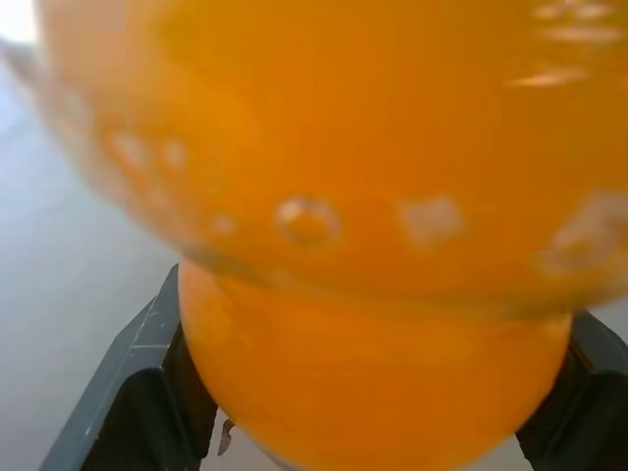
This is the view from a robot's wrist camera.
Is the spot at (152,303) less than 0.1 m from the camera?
yes
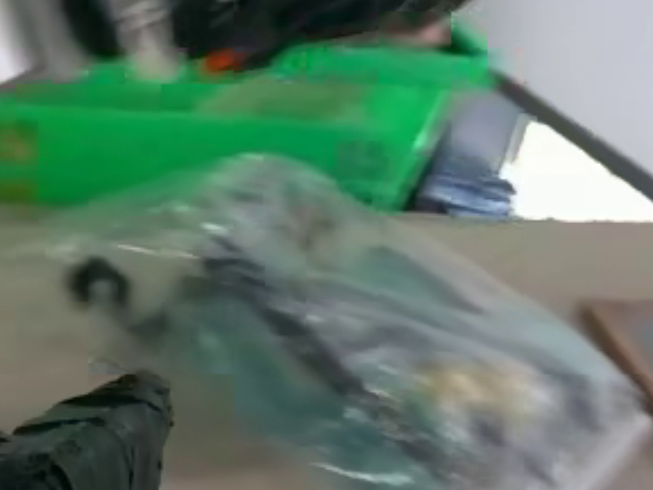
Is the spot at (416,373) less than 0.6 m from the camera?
yes
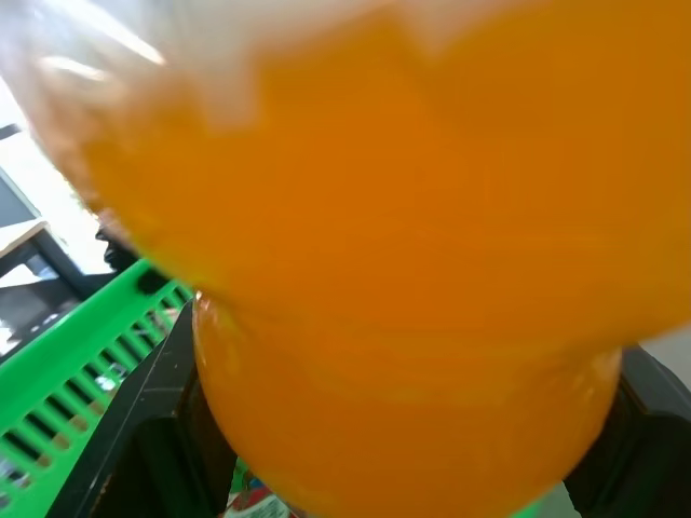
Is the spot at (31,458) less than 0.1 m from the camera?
no
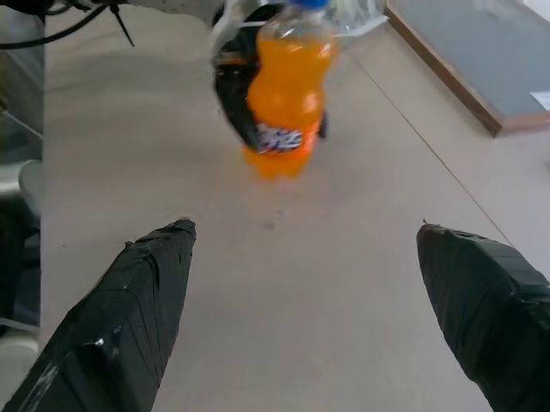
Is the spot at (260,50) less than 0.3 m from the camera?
yes
